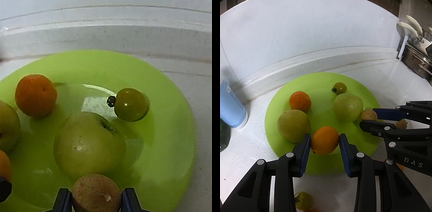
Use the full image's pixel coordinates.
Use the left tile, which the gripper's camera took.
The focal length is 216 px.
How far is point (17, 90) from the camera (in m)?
0.185
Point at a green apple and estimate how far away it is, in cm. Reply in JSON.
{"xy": [90, 144], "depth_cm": 13.2}
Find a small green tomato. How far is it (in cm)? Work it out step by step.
Position in the image: (131, 104)
Endpoints: (119, 91), (141, 118)
Size in the image = sqrt((141 - 119)**2 + (118 - 91)**2) = 35 px
Actual size ~ 3.0 cm
Distance from the camera = focal length * actual size / size in the image = 216 * 3.0 / 35 = 18.5 cm
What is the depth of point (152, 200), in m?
0.134
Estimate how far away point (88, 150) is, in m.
0.132
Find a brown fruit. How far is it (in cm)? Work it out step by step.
Position in the image: (96, 197)
Endpoints: (72, 200), (121, 195)
Size in the image = sqrt((121 - 72)**2 + (200 - 195)**2) = 49 px
Actual size ~ 2.7 cm
Distance from the camera = focal length * actual size / size in the image = 216 * 2.7 / 49 = 11.9 cm
